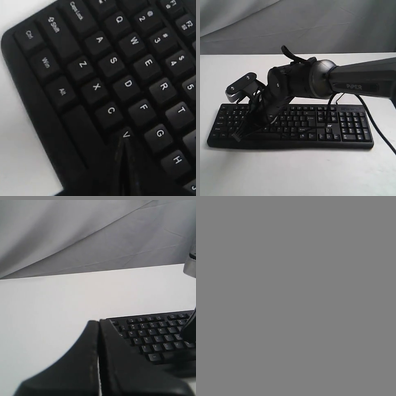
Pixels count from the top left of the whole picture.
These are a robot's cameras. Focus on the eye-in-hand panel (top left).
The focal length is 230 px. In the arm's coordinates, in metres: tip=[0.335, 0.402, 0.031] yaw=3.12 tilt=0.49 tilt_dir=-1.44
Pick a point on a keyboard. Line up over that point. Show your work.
Keyboard: at (158, 88)
Going straight down, the gripper lands at: (125, 161)
Offset right in the image ≈ 0.020 m
Offset up in the image ≈ 0.045 m
Image right, in the arm's axes = (cos(yaw), sin(yaw)) = (cos(3.12), sin(3.12)) = (-1.000, 0.022)
Image up, in the arm's axes = (-sin(yaw), cos(yaw)) = (-0.022, -1.000)
Move = offset right * image right + offset up * image up = 0.020 * (-1.000, 0.022) + 0.045 * (-0.022, -1.000) = (-0.021, -0.045) m
Target = tip + move = (0.335, 0.402) + (-0.021, -0.045) = (0.314, 0.357) m
Distance to move = sqrt((-0.021)^2 + (-0.045)^2) = 0.050 m
Already lined up (within 0.02 m)? 0.050 >= 0.02, so no
